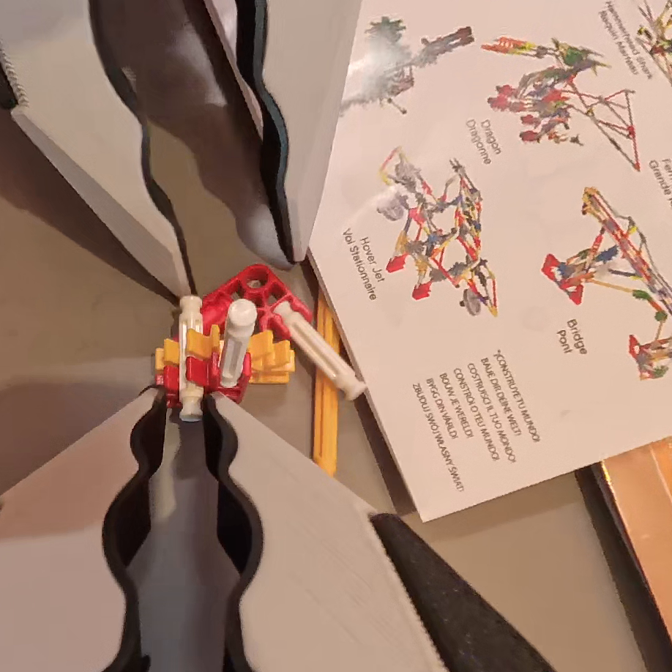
- The small toy assembly seen at (206, 354) is how far from the camera? (Unit: inches)
- 5.7 inches
- Pixel (6, 472) and the small toy assembly seen at (206, 354): distance? (Unit: inches)
- 2.5 inches
- In this photo, does pixel (386, 45) lie less than 3 inches from the point the shot was taken from?
- no
- Estimate the true distance between pixel (659, 599) and pixel (386, 45). (Unit: inches)
- 6.5 inches
- If I'm looking through this camera, how far away is pixel (274, 248)? (Unit: inches)
- 7.2 inches
